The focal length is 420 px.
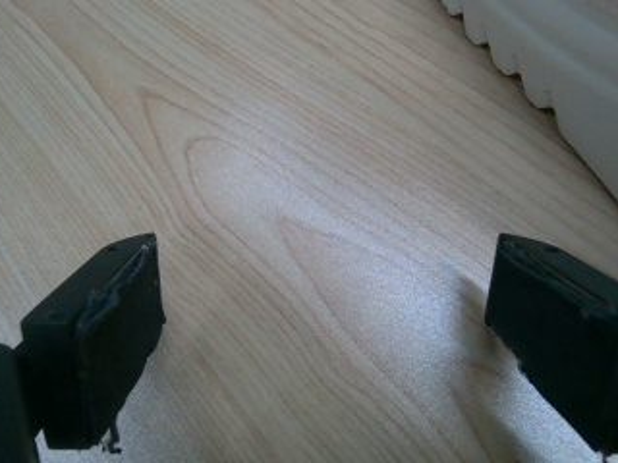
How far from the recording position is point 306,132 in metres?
0.14

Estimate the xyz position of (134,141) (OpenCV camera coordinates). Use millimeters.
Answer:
(-58, -30, 137)

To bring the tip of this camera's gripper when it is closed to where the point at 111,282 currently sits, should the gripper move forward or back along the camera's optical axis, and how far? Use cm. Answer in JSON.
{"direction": "back", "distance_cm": 4.4}

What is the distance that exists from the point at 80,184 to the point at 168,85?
1.82 inches

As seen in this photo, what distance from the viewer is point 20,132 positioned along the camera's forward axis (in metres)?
0.14

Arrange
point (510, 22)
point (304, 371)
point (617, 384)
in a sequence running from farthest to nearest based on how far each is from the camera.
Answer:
point (510, 22) → point (304, 371) → point (617, 384)

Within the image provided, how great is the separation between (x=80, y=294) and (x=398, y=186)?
90mm

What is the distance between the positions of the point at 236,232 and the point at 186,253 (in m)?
0.02

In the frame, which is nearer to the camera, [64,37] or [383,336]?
[383,336]

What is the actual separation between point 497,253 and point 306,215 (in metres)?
0.05

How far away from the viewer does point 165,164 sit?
0.435ft

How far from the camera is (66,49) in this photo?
0.516 feet

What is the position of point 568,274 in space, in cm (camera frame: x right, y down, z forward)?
(4.4, 0.7, 7.3)

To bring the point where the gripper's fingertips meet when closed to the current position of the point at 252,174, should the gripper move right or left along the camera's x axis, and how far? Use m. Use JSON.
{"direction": "left", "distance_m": 0.021}

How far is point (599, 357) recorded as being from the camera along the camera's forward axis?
65mm

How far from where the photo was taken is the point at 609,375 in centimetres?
6.4

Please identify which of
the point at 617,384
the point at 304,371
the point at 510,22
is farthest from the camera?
the point at 510,22

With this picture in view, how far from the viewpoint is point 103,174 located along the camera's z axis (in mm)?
132

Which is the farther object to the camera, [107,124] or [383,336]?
[107,124]

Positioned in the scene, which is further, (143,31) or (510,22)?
(143,31)

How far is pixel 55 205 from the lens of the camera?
0.422ft

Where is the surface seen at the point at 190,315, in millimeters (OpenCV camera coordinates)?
(-32, 23, 112)

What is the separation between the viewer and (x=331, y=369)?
105mm

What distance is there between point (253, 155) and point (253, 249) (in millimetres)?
32

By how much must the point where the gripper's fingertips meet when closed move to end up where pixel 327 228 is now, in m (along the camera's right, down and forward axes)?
(0.002, -0.007, 0.008)

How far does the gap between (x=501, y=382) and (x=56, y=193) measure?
0.14m

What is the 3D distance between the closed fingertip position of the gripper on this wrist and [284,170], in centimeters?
3.2
